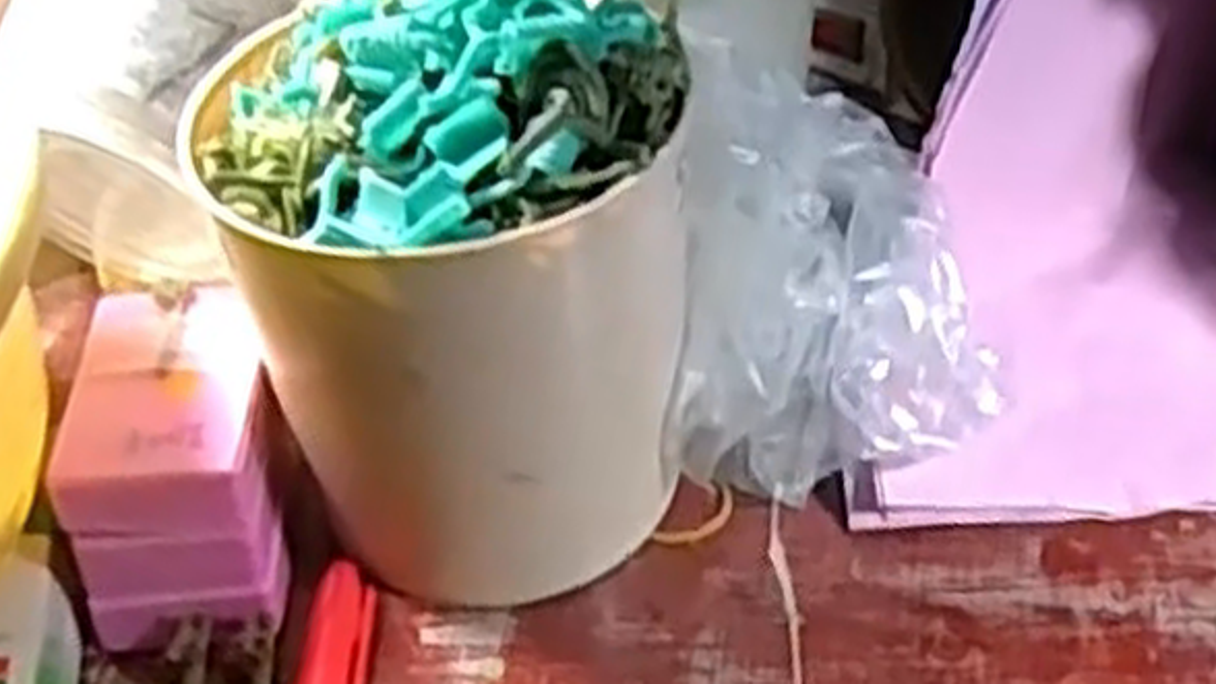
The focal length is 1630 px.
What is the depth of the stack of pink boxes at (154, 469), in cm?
40.5
